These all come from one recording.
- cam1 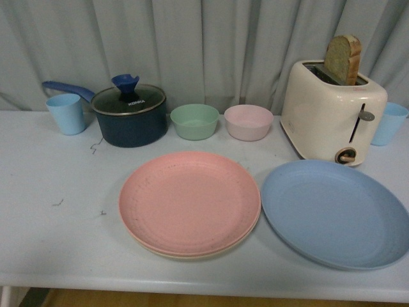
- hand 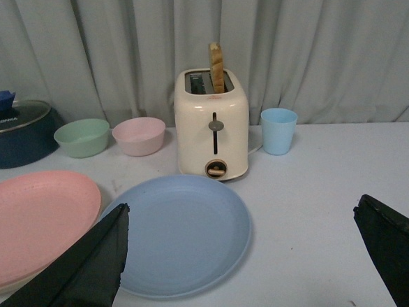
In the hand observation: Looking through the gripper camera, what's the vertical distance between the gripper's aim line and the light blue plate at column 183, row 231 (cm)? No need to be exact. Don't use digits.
Down by twenty-seven centimetres.
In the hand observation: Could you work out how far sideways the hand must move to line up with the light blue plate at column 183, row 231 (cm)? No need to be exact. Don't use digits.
Left by five centimetres.
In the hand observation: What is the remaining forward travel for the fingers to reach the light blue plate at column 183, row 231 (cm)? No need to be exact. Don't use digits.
Twenty-three centimetres.
